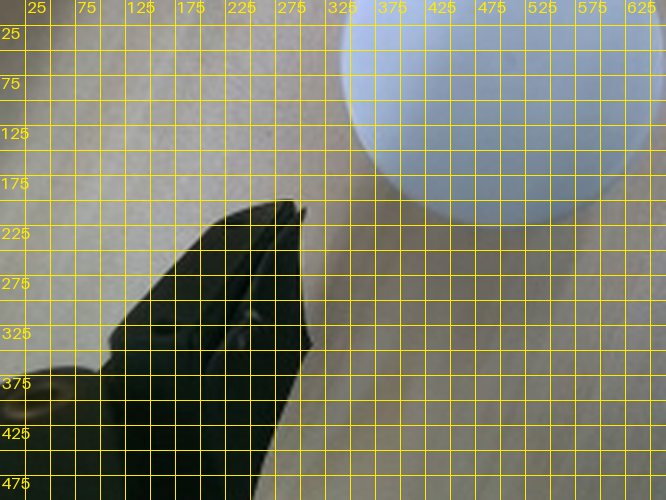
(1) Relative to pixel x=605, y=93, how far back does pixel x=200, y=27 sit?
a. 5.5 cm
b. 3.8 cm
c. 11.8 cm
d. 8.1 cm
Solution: a. 5.5 cm
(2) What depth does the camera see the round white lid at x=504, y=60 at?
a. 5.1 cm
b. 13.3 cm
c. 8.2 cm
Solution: c. 8.2 cm
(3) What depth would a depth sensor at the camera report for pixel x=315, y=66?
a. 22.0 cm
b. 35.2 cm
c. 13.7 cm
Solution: c. 13.7 cm
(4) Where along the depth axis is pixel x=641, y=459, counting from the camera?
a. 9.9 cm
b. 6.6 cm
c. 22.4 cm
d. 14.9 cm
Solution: d. 14.9 cm
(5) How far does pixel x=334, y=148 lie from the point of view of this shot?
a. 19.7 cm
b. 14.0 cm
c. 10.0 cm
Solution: b. 14.0 cm
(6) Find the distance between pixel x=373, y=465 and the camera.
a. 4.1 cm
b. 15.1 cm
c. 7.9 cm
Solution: b. 15.1 cm
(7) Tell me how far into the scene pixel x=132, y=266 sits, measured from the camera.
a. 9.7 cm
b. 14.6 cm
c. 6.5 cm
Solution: b. 14.6 cm
